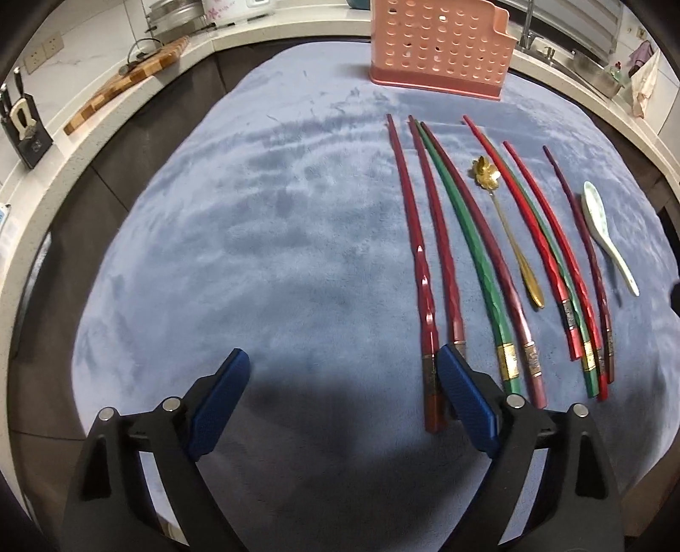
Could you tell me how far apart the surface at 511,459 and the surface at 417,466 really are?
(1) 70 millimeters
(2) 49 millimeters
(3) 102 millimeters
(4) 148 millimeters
1

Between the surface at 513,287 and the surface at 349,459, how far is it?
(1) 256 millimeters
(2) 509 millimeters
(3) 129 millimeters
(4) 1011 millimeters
3

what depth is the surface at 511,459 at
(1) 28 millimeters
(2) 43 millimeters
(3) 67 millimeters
2

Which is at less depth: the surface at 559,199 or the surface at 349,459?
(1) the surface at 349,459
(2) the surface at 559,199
1

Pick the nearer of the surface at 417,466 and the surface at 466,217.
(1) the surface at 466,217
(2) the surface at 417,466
2

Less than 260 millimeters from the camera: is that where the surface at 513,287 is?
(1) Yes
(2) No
1

